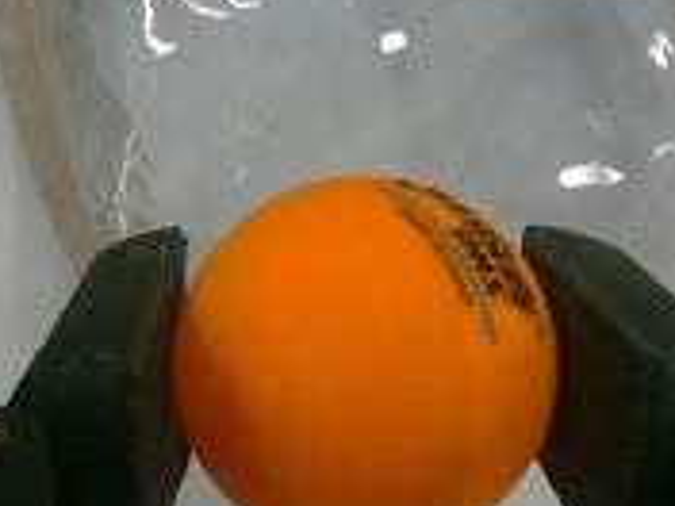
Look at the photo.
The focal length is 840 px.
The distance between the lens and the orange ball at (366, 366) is 8.2 centimeters.
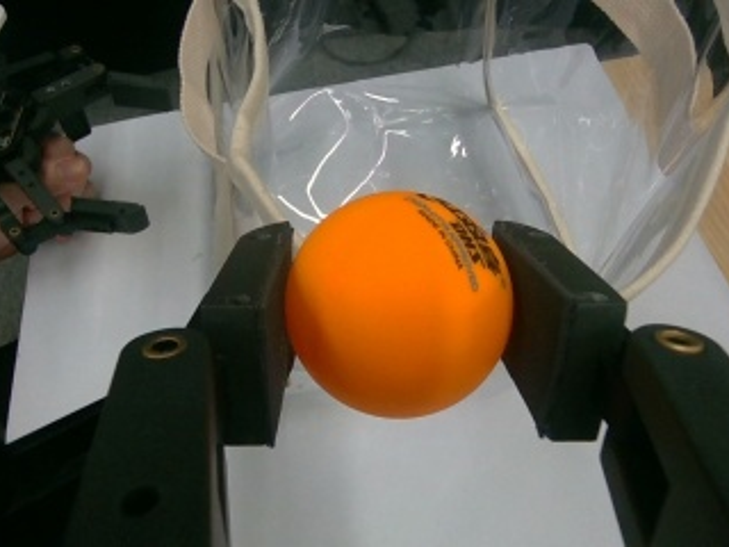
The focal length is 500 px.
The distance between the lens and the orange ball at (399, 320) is 8.2 centimeters.
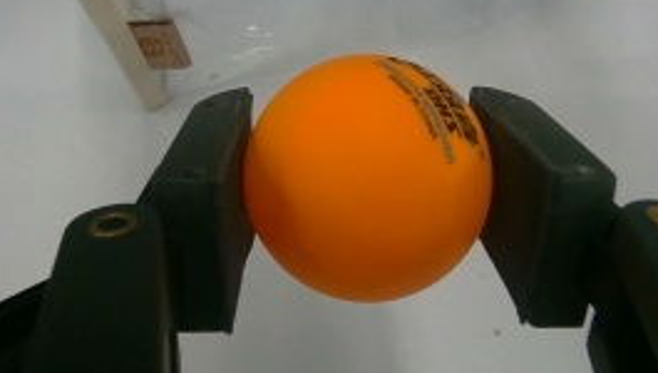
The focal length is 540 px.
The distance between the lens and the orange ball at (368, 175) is 8.2 centimeters.
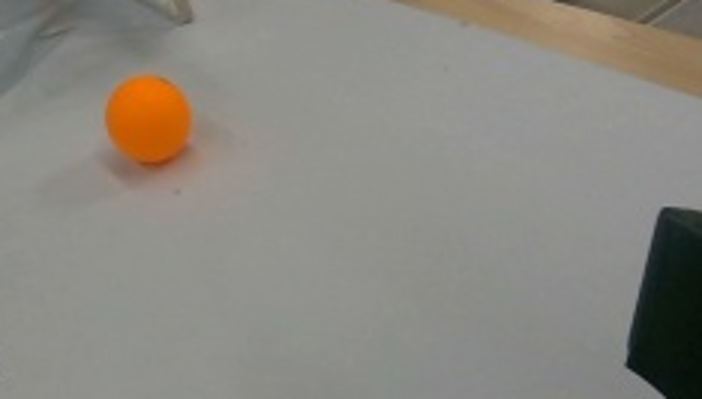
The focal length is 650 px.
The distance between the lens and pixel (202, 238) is 26.8 centimeters.
